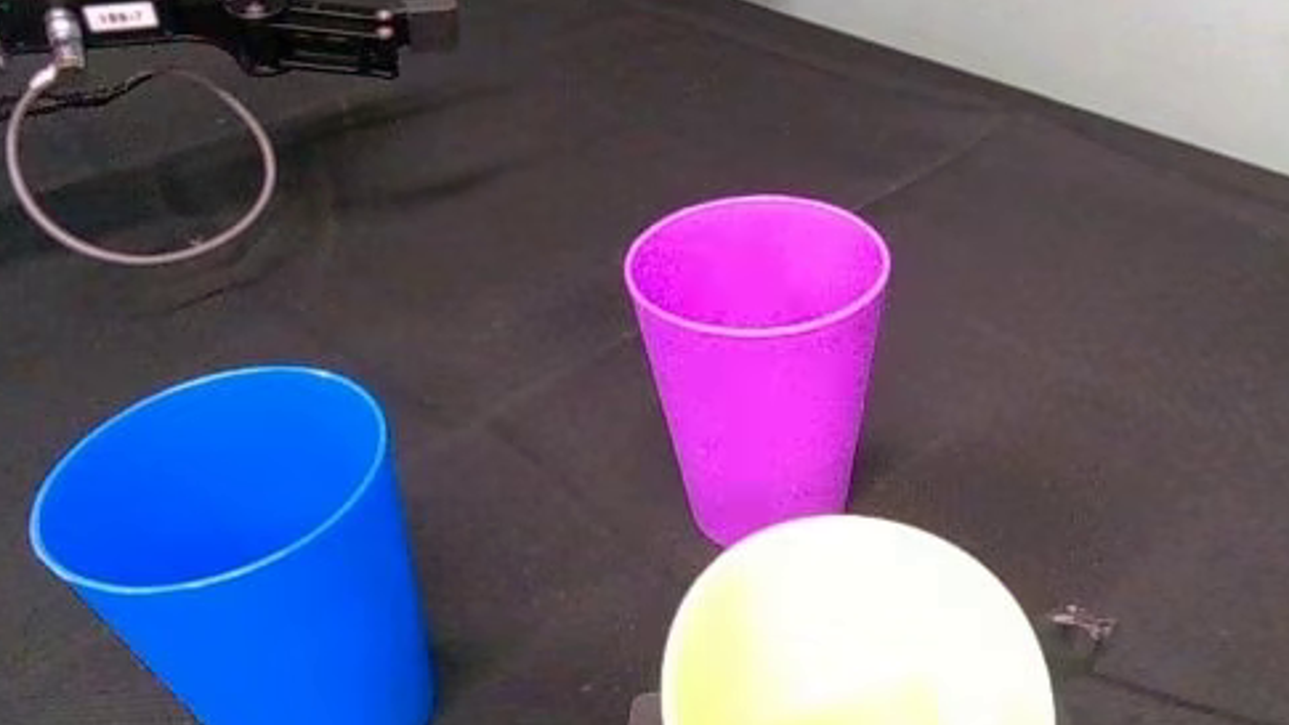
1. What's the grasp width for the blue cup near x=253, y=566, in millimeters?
Around 59 millimeters
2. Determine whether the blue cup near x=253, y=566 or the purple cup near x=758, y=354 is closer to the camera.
The blue cup
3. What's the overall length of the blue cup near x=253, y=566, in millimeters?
Around 90 millimeters
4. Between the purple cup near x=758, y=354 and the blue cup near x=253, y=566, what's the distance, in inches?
Around 4 inches
